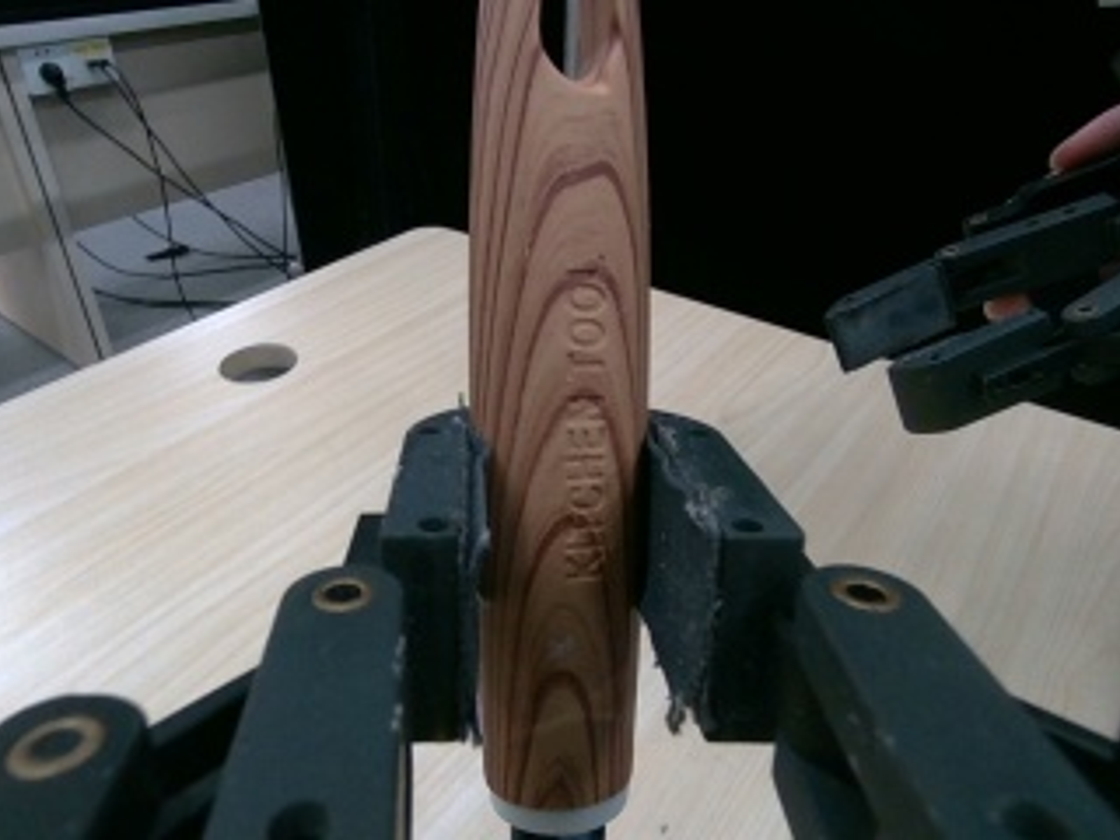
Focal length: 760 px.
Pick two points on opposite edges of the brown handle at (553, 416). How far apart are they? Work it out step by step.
True size ~ 2.0 cm
Endpoints: (474, 416), (645, 416)
Apparent size = 645 - 474 = 171 px
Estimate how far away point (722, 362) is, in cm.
46.9
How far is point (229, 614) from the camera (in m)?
0.313
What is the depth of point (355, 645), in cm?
6.0
